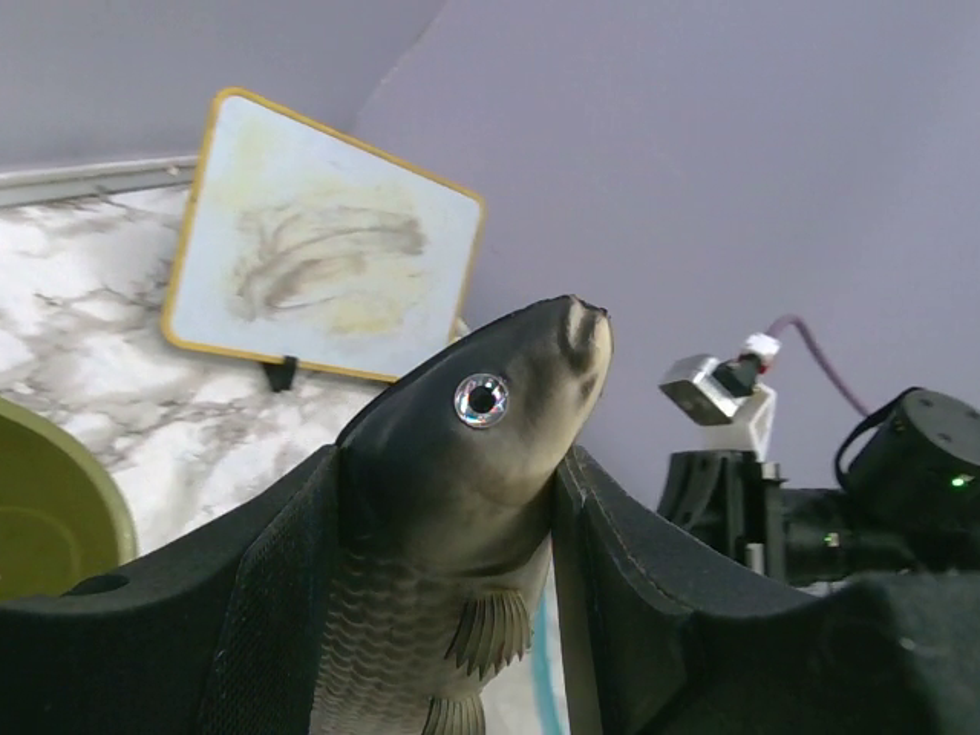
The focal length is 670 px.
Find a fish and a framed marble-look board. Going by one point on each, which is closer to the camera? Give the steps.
Fish: pixel (452, 447), depth ≈ 12.5 cm
Framed marble-look board: pixel (326, 253), depth ≈ 60.3 cm
Comparison: 12.5 < 60.3
Closer to the camera: fish
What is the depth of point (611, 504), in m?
0.104
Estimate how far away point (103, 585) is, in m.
0.072
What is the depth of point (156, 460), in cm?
49.8
